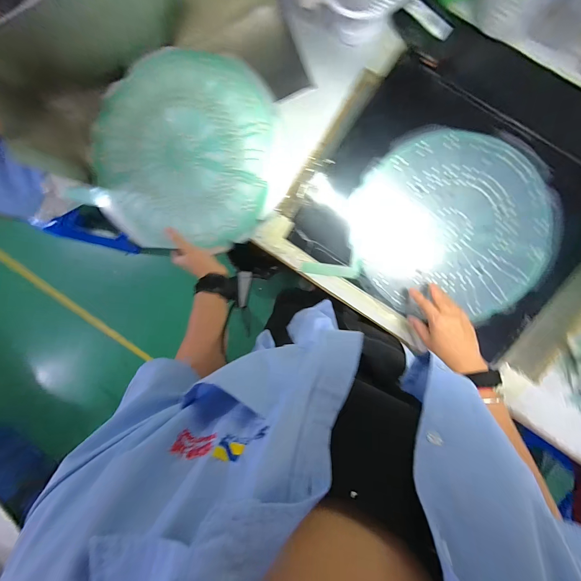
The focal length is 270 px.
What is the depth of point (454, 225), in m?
0.498
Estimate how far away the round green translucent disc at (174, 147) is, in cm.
51.3
